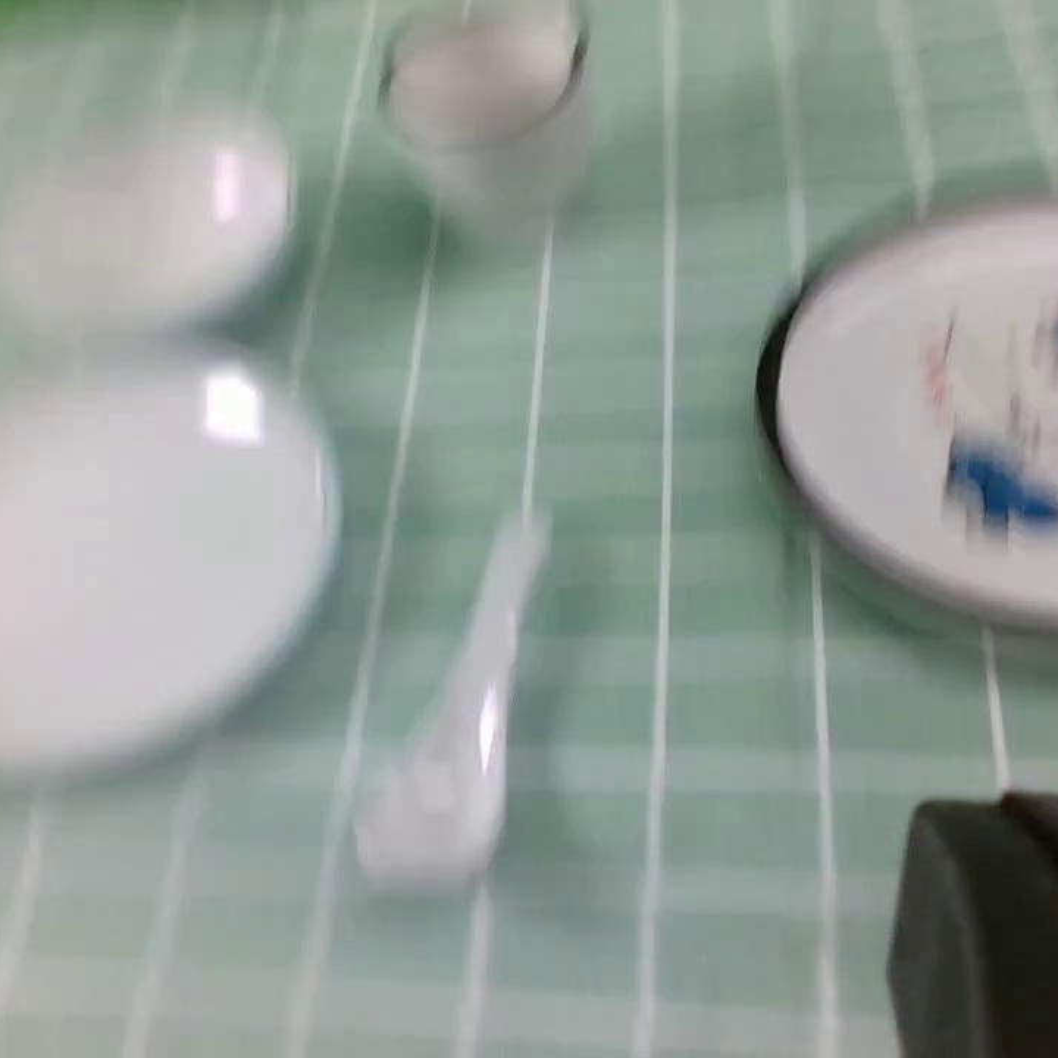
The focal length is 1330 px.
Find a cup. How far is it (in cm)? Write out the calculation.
Pixel: (488, 60)
Endpoints: (384, 118), (589, 118)
Size in pixels = 589 − 384 = 205 px
Physical size ≈ 7.5 cm
Depth = focal length × physical size / size in pixels = 1330 × 7.5 / 205 = 48.7 cm
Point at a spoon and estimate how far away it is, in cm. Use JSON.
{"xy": [429, 825], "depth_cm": 39.6}
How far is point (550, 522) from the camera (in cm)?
45.0
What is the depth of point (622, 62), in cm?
57.8
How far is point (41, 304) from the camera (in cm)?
55.5
